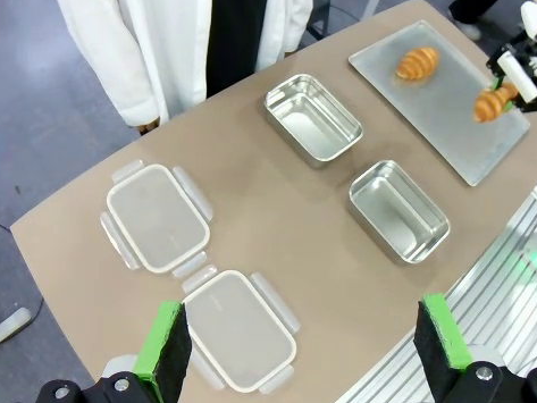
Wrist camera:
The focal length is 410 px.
What's the z-distance of the metal loaf pan at (408,225) from the camera? Answer: 30.6 inches
Tell me how wide the metal loaf pan at (408,225) is. Answer: 7.6 inches
Estimate depth: the tray at (437,106). Answer: 36.2 inches
Any idea how far the metal loaf pan at (408,225) is from the tray at (437,106)? Answer: 12.7 inches
